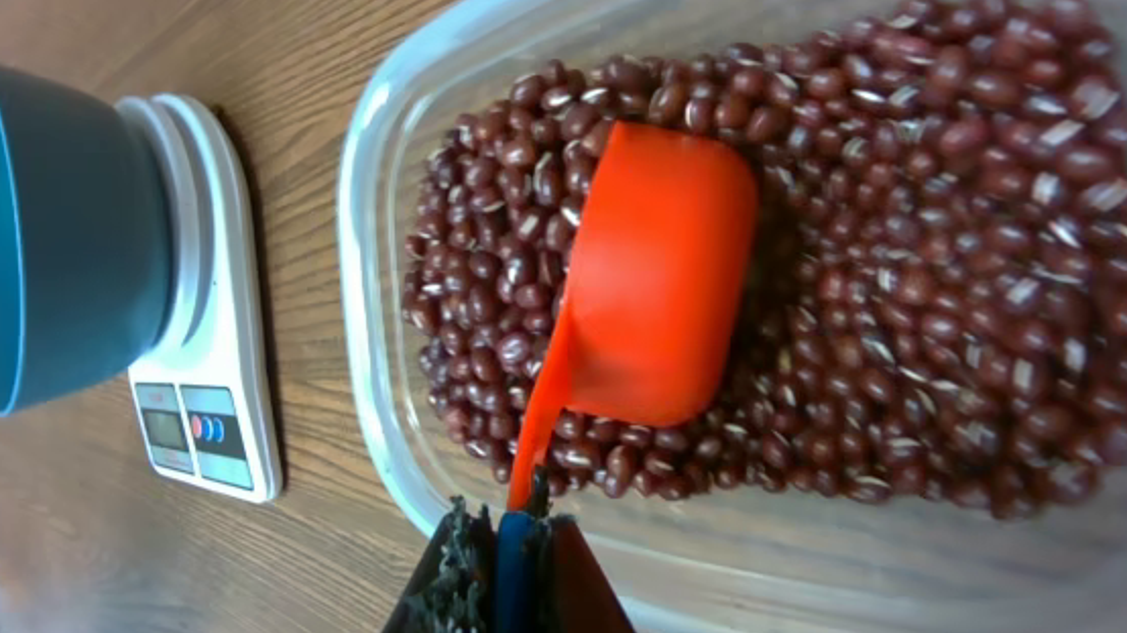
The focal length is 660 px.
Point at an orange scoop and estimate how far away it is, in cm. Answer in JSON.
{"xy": [631, 369], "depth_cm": 11.8}
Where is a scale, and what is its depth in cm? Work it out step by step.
Pixel: (198, 381)
Opposite edges: (165, 93), (212, 490)
Span in the image = √((212 - 165)² + (490 - 93)²) = 400 px
Physical span ≈ 21.5 cm
Distance = focal length · physical span / span in the image = 660 · 21.5 / 400 = 35.5 cm
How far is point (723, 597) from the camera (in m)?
0.182
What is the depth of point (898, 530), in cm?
15.1
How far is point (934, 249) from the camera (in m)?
0.109
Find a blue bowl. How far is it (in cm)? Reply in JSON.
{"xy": [57, 208], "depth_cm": 26.4}
